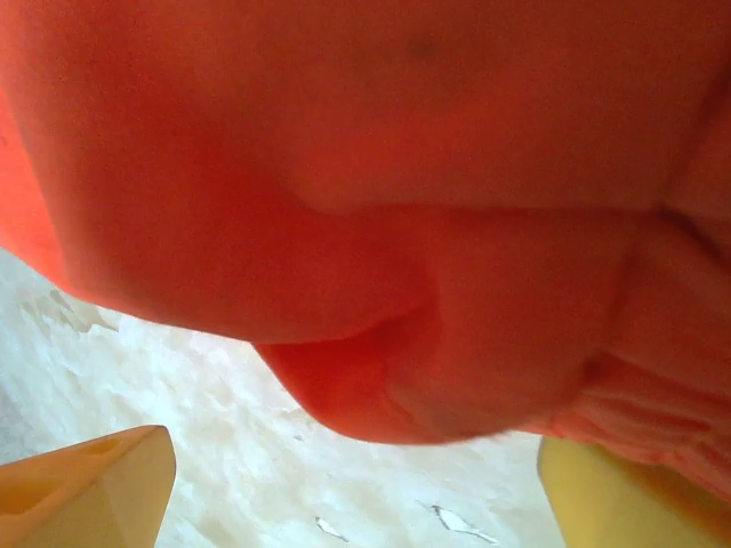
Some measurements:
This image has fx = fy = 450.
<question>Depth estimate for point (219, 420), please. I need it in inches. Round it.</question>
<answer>6 inches.</answer>
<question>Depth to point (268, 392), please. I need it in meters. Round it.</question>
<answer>0.13 meters.</answer>
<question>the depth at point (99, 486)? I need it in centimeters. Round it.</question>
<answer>7 centimeters.</answer>
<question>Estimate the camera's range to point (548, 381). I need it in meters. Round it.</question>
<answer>0.06 meters.</answer>
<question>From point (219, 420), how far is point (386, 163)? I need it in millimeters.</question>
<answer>125 millimeters.</answer>
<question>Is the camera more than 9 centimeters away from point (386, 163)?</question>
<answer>No.</answer>
